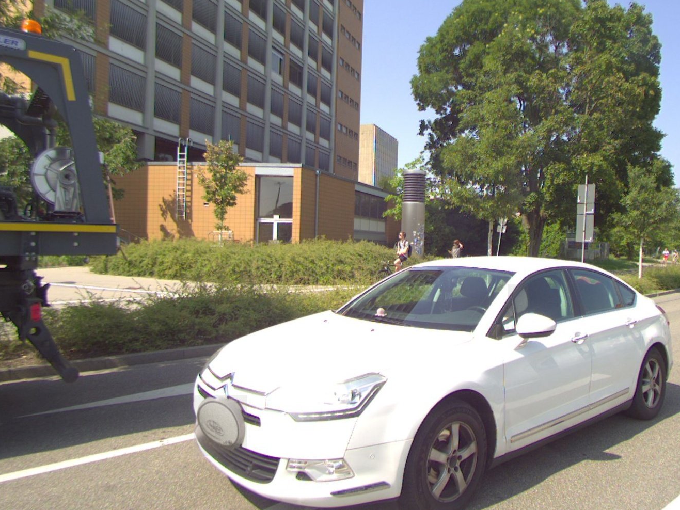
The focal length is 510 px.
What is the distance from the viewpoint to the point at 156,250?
1923cm

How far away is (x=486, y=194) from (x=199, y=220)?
690 inches

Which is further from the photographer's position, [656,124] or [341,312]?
[656,124]

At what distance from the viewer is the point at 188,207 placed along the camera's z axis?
89.0 ft

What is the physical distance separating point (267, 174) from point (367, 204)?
8987 millimetres

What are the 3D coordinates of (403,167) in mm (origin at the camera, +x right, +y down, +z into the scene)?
(3062, -4037, 24508)

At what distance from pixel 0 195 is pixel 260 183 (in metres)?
21.2

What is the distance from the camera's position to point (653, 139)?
29.7m

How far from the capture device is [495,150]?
12.6m

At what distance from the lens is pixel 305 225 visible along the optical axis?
2578cm

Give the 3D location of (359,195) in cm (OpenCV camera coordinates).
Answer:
(122, -356, 3188)

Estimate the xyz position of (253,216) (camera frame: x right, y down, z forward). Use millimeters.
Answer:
(-4314, -1879, 26078)

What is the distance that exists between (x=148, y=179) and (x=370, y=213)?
1356cm

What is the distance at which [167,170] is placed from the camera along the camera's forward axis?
27.5 metres

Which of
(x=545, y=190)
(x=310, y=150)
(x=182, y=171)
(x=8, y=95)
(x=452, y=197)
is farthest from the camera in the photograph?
(x=310, y=150)

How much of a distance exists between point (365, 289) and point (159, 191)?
25.3m

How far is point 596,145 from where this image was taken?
96.2 feet

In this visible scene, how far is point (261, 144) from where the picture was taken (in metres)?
44.0

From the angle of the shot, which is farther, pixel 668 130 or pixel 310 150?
pixel 310 150

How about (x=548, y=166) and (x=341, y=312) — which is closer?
(x=341, y=312)

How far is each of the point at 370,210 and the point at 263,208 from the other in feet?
29.5

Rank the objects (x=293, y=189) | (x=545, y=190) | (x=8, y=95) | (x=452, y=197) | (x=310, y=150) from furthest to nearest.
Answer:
(x=310, y=150) > (x=545, y=190) > (x=293, y=189) > (x=452, y=197) > (x=8, y=95)

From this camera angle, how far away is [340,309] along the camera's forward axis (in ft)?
14.7
